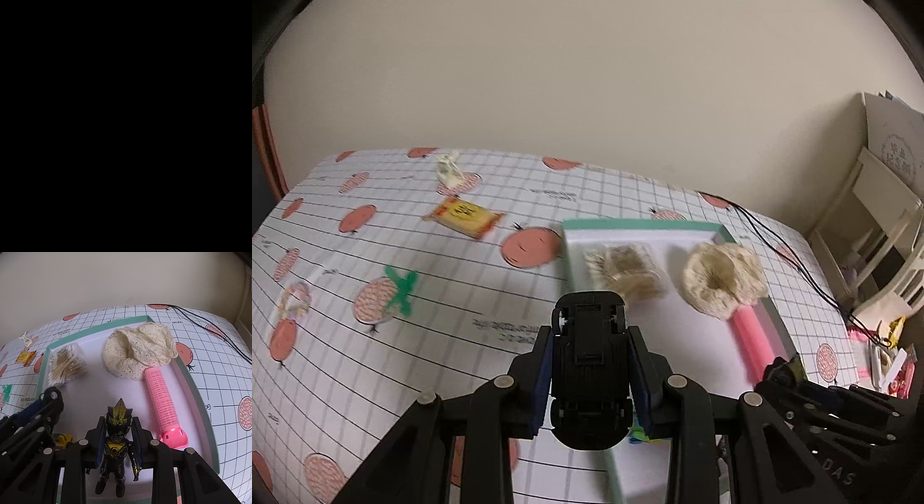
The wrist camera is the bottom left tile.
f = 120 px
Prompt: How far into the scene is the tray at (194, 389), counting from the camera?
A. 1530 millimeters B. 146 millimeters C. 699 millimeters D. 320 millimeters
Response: B

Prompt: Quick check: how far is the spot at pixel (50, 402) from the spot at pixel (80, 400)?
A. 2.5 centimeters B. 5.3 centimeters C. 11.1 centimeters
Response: B

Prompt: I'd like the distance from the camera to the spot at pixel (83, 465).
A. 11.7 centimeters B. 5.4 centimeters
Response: B

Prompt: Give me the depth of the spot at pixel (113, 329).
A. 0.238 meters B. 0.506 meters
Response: A

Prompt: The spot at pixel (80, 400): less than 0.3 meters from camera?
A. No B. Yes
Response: B

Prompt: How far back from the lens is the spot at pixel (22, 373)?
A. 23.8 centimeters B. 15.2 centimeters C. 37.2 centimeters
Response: A

